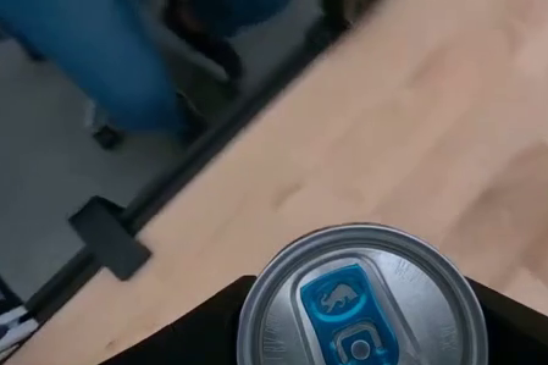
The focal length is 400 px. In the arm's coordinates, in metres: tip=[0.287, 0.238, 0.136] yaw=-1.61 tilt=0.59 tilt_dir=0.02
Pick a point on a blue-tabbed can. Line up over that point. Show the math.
Blue-tabbed can: pixel (359, 336)
Going straight down, the gripper lands at: (356, 288)
Offset right in the image: about -0.001 m
Offset up in the image: about -0.011 m
Image right, in the arm's axes = (cos(yaw), sin(yaw)) = (cos(-1.61), sin(-1.61)) = (-0.039, -0.999)
Image up, in the arm's axes = (-sin(yaw), cos(yaw)) = (0.999, -0.039)
Move = offset right * image right + offset up * image up = -0.001 * (-0.039, -0.999) + (-0.011) * (0.999, -0.039) = (-0.011, 0.001) m
New position = tip + move = (0.287, 0.238) + (-0.011, 0.001) = (0.276, 0.239) m
Length of the move = sqrt((-0.011)^2 + 0.001^2) = 0.011 m
Lined up already (within 0.02 m)? 0.011 < 0.02, so yes
